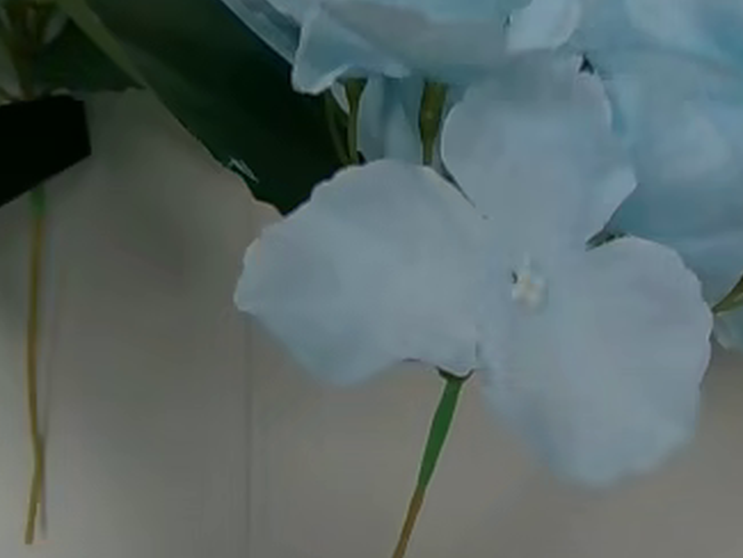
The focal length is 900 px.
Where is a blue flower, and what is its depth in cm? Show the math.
Position in the image: (597, 367)
Edge pixels: (397, 160), (605, 480)
Span in pixels = √((605 - 397)² + (480 - 160)²) = 382 px
Real span ≈ 5.1 cm
Distance from the camera = focal length × real span / span in pixels = 900 × 5.1 / 382 = 12.0 cm
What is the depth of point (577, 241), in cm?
11.9
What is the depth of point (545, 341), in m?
0.115
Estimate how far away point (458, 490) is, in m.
0.280
